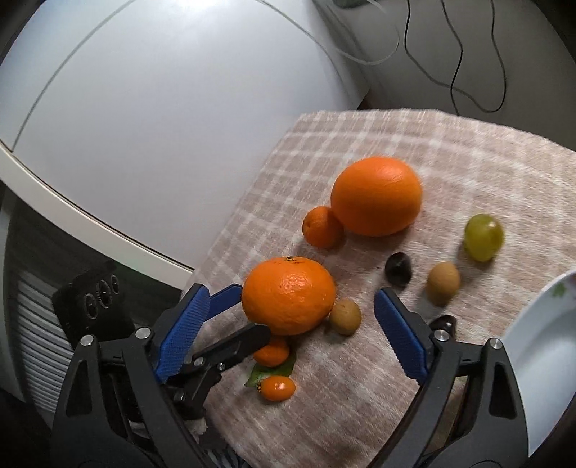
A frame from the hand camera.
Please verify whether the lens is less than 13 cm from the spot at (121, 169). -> nope
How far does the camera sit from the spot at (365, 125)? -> ~25.8 cm
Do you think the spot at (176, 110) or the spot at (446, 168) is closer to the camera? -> the spot at (446, 168)
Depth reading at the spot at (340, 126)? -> ~28.8 cm
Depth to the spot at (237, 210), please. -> ~34.3 cm
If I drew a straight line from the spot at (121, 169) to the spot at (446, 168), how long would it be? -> ~39.6 cm
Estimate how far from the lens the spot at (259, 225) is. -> ~29.0 cm
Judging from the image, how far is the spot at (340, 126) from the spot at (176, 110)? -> ~24.3 cm
